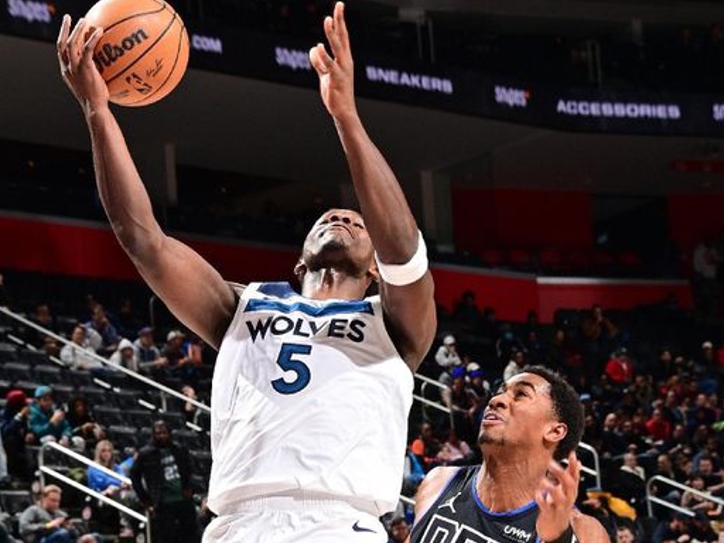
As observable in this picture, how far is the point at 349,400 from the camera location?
5.33m

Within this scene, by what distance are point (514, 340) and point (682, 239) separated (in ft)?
36.8

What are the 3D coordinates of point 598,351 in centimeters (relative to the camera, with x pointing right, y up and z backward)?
(360, -122, -2860)

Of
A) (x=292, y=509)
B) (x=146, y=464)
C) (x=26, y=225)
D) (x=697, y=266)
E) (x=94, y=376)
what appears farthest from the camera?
(x=697, y=266)

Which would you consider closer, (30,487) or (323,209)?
(30,487)

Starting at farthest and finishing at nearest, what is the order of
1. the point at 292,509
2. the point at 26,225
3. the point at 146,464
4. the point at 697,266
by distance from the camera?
the point at 697,266 → the point at 26,225 → the point at 146,464 → the point at 292,509

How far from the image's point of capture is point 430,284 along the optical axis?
541 cm

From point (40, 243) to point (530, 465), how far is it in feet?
72.1

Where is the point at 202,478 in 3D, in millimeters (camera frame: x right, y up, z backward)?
(-1553, -2023, -18204)

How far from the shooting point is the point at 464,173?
3457 centimetres

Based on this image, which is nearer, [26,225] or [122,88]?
[122,88]

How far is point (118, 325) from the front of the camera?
2391 centimetres

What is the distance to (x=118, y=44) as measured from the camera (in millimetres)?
5798

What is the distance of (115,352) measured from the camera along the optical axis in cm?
2153

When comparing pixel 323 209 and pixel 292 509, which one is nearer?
pixel 292 509

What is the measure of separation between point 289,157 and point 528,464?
88.9ft

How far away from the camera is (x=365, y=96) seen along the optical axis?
2942cm

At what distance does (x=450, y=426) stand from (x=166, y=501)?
655cm

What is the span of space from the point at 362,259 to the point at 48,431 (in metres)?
12.7

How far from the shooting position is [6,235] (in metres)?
27.0

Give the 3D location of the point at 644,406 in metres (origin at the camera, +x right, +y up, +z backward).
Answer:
(3.89, -1.86, -25.98)

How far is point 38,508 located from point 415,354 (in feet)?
35.2

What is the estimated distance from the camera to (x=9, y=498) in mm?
16658
